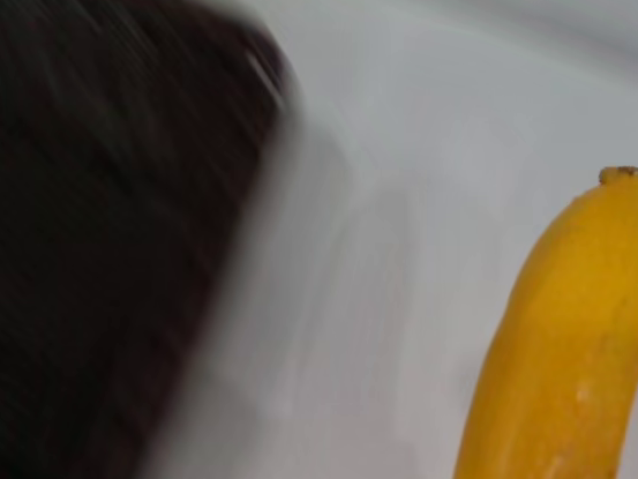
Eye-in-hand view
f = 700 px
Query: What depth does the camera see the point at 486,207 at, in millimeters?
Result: Around 347 millimeters
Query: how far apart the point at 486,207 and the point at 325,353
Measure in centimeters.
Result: Around 10.9 centimeters
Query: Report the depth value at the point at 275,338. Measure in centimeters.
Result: Around 32.6 centimeters
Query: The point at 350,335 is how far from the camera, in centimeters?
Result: Around 32.7 centimeters
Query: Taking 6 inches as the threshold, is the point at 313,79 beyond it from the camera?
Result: Yes
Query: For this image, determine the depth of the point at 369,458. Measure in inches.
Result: Around 12.1 inches
